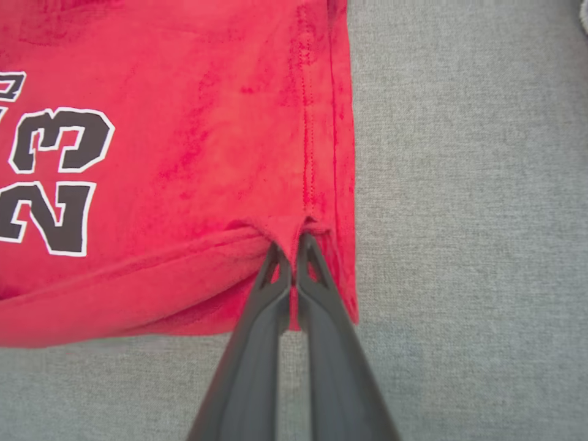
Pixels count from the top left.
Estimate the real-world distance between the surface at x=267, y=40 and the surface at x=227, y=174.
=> around 8.9 centimeters
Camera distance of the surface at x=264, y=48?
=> around 18.2 centimeters
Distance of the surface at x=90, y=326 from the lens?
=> around 14.5 centimeters
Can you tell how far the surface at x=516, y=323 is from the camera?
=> around 14.3 centimeters
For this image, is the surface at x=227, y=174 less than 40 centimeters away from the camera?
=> yes
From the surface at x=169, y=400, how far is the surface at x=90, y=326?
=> around 5.8 centimeters
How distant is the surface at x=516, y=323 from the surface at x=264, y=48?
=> around 20.0 centimeters
